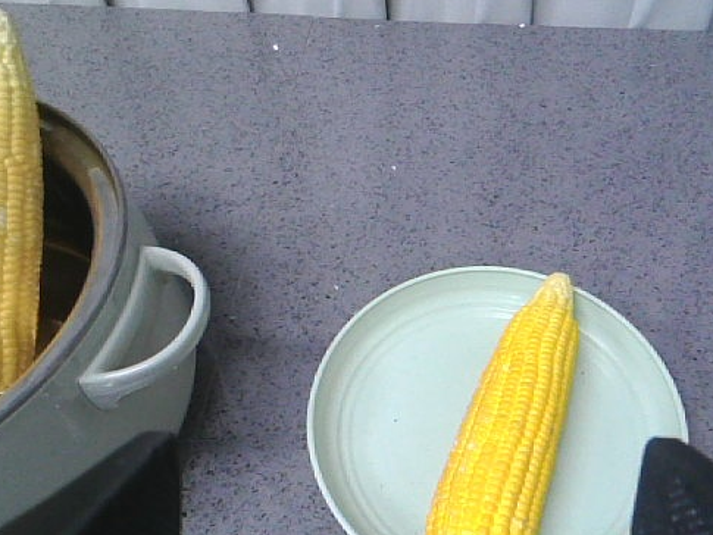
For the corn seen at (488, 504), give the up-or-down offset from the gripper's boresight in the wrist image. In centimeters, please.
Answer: 13.2 down
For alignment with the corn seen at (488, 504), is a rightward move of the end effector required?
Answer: Yes.
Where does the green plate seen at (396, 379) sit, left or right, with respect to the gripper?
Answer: left
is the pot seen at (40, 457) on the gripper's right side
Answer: No.
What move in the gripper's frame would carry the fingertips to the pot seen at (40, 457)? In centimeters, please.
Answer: 14.6 left / 8.7 down / 14.4 forward
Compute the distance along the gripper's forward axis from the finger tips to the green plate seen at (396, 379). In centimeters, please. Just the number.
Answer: 27.0
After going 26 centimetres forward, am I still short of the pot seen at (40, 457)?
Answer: No.
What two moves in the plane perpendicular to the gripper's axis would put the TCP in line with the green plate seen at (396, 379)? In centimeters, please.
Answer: 1.2 left / 11.8 down
